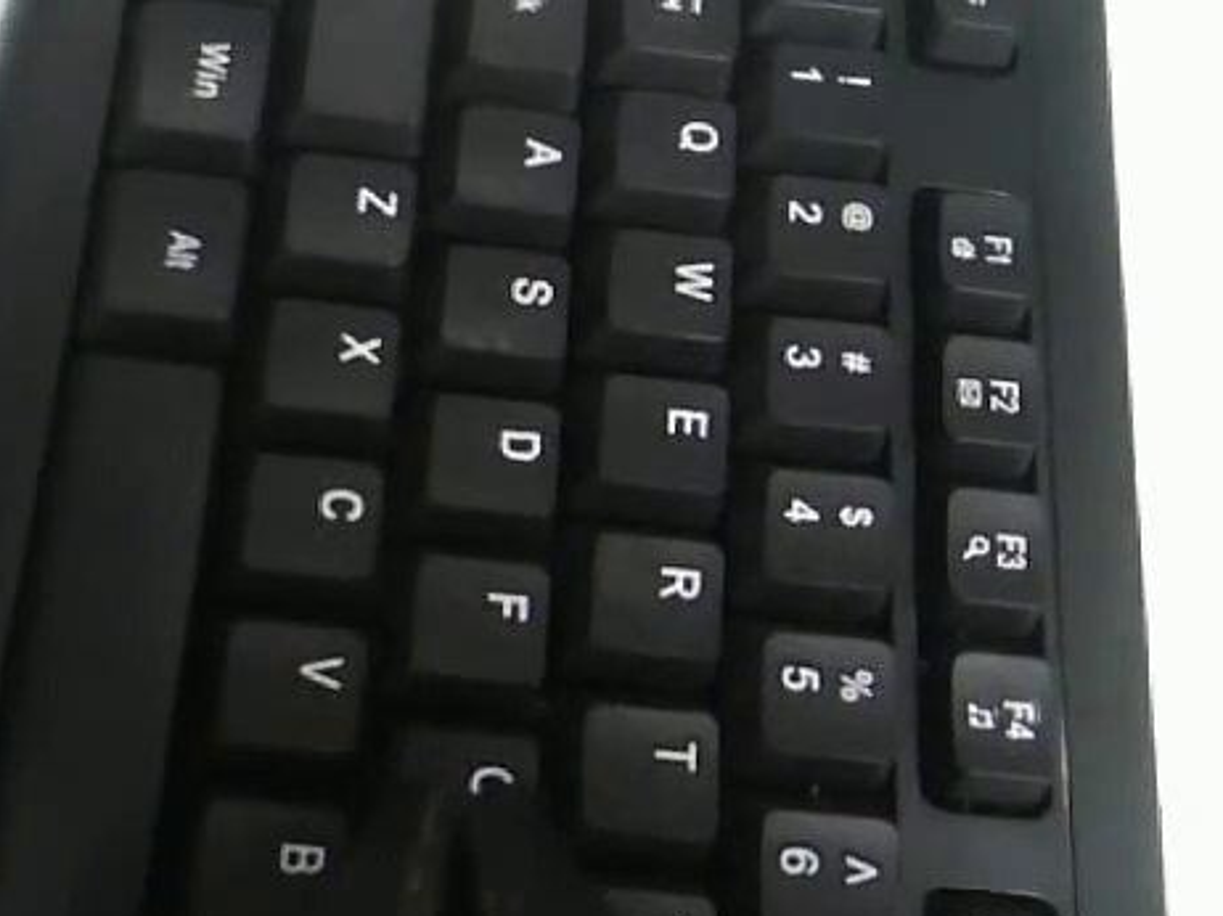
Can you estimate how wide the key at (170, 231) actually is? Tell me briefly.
To grasp the key at (170, 231), the gripper must open about 1.7cm.

